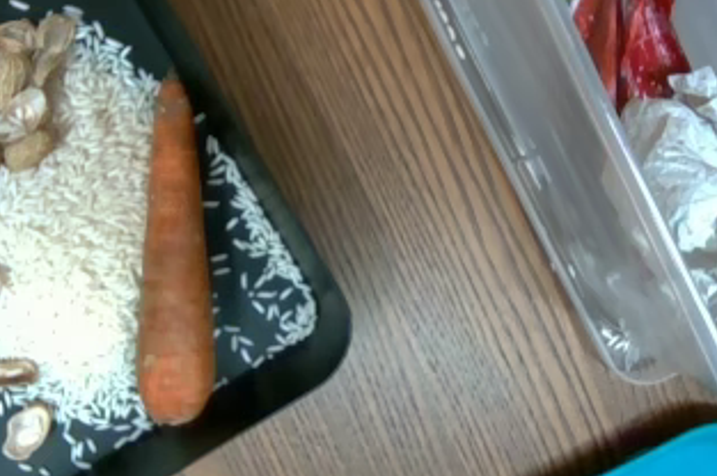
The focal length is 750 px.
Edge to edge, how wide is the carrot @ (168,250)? about 2.3 centimetres
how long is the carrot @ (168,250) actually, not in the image about 12.6 centimetres
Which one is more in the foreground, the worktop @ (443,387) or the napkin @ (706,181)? the napkin
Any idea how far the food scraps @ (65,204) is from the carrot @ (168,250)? about 4.2 centimetres
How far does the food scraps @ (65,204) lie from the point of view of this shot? about 27.0 centimetres
